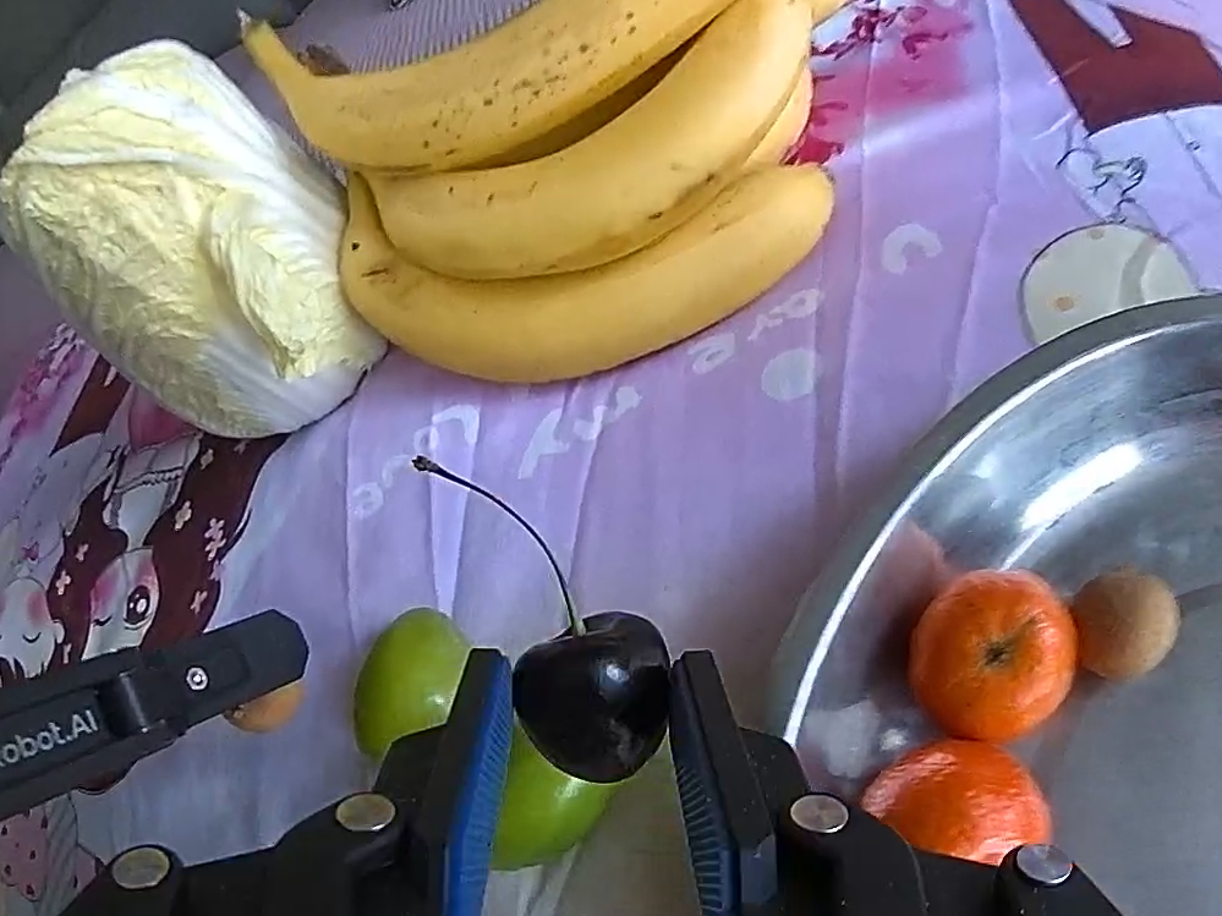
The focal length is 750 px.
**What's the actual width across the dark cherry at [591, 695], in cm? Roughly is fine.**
3cm

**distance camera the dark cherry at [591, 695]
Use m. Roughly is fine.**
0.12m

